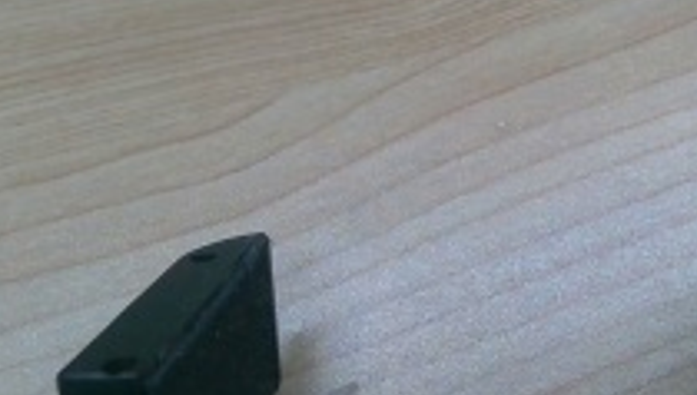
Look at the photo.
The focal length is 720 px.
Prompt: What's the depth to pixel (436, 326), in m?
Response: 0.115 m

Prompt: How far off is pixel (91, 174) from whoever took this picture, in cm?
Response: 13.5 cm

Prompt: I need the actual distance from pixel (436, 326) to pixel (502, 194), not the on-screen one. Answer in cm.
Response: 2.7 cm

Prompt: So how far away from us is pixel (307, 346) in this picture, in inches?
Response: 4.5 in

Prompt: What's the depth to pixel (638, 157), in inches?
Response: 4.9 in

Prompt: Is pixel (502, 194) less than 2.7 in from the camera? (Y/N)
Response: N

